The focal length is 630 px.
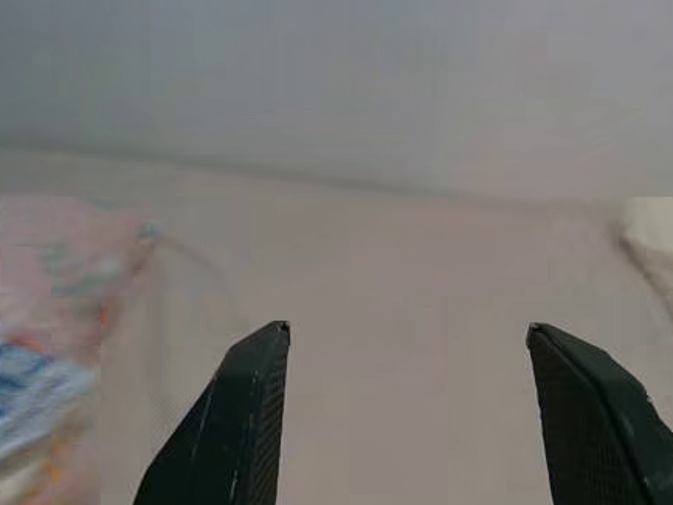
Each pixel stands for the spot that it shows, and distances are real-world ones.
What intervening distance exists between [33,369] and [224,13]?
0.642m

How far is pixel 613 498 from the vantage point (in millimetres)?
75

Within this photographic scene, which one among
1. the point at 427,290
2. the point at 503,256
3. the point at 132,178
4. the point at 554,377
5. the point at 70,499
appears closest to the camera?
the point at 554,377

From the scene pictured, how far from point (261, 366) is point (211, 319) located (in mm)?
663

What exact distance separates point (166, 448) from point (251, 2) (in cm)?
94.9

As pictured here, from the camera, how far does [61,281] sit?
1.991 ft

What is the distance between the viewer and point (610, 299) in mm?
833

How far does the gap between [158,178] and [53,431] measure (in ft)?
1.994

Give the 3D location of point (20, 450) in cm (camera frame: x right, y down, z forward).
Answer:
(-21.1, 13.2, 42.0)

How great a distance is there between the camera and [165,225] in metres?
0.888

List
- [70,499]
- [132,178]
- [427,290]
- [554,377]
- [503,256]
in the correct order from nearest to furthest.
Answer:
[554,377] → [70,499] → [427,290] → [503,256] → [132,178]

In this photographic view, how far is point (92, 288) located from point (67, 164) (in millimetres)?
459

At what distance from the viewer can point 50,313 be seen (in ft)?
1.847

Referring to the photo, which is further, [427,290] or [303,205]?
[303,205]

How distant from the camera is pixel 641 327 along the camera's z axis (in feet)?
2.580

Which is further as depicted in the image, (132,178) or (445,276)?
(132,178)

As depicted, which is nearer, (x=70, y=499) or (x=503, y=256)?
(x=70, y=499)

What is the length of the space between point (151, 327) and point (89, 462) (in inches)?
7.46

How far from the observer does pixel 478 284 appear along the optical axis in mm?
839

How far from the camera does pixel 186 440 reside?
76 millimetres

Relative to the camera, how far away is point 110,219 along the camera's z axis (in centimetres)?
75.8

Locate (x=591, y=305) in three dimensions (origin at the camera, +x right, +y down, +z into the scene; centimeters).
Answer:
(33.6, 7.0, 82.1)

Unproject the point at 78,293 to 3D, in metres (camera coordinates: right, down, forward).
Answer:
(-0.254, 0.040, 0.622)
